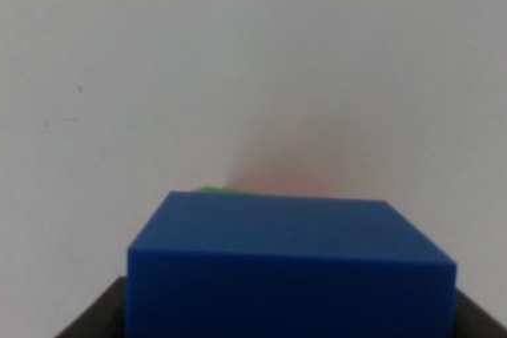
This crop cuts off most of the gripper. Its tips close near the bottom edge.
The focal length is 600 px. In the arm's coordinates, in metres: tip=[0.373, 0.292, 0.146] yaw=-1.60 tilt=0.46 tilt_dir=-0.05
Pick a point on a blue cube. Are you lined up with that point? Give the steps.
Blue cube: at (290, 296)
Going straight down, the gripper lands at: (271, 327)
Gap right in the picture ≈ 0.003 m
Gap up in the picture ≈ 0.008 m
Picture right, in the arm's axes = (cos(yaw), sin(yaw)) = (cos(-1.60), sin(-1.60)) = (-0.029, -1.000)
Picture up, in the arm's axes = (-sin(yaw), cos(yaw)) = (1.000, -0.029)
Move = gap right · picture right + gap up · picture up = 0.003 · (-0.029, -1.000) + 0.008 · (1.000, -0.029) = (0.008, -0.003) m
New position = tip + move = (0.373, 0.292) + (0.008, -0.003) = (0.381, 0.289) m
Length of the move = √(0.008² + (-0.003)²) = 0.009 m
Lined up (within 0.02 m)? 0.009 < 0.02, so yes
